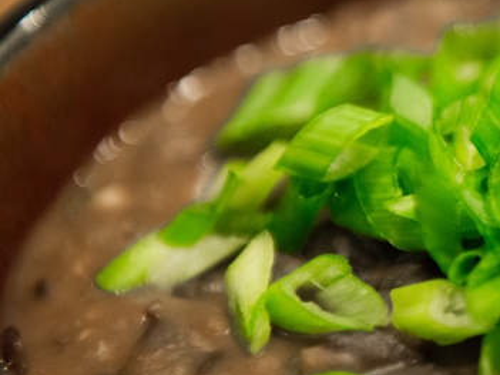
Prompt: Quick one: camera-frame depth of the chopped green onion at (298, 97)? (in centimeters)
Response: ~20.8 cm

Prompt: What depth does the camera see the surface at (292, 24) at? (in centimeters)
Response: ~24.2 cm

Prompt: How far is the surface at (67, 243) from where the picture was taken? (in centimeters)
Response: ~20.4 cm

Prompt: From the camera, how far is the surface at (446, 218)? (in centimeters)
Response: ~17.0 cm

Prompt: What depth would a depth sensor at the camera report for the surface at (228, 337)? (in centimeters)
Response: ~18.0 cm

